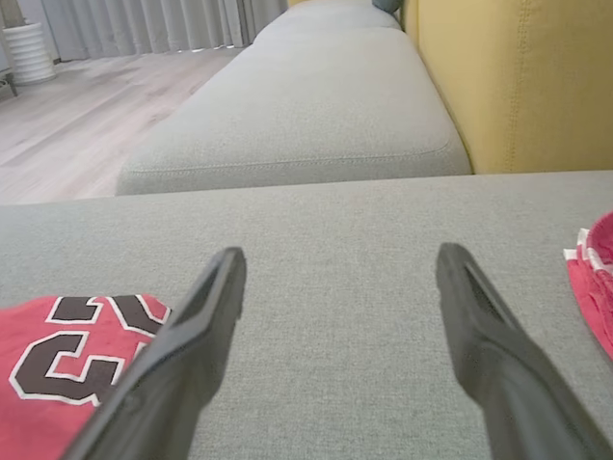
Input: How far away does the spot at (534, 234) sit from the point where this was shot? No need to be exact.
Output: 37 centimetres, roughly.
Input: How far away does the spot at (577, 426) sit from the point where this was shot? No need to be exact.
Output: 6 centimetres, roughly.
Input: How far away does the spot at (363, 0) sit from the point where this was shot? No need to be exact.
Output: 239 centimetres, roughly.
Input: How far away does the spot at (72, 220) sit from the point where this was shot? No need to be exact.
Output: 52 centimetres, roughly.
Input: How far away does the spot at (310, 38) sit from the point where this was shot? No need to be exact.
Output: 144 centimetres, roughly.
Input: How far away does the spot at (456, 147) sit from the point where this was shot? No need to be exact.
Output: 71 centimetres, roughly.
